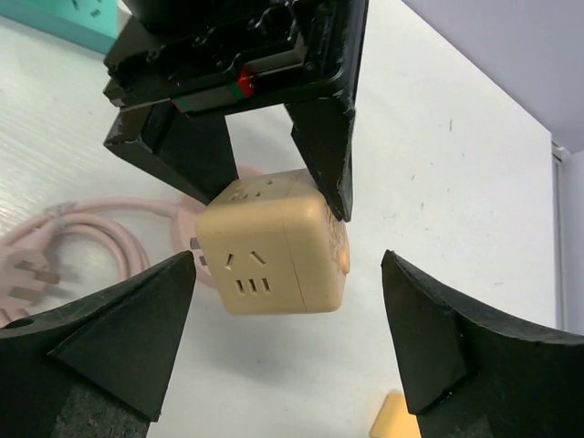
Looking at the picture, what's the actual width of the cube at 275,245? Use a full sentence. The real-world width of the cube at 275,245 is close to 0.071 m.
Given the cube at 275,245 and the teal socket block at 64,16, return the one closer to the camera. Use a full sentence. Weighing the cube at 275,245 against the teal socket block at 64,16 for camera distance, the nearer is the cube.
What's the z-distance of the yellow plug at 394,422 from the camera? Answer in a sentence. The distance between the camera and the yellow plug at 394,422 comes out to 0.304 m.
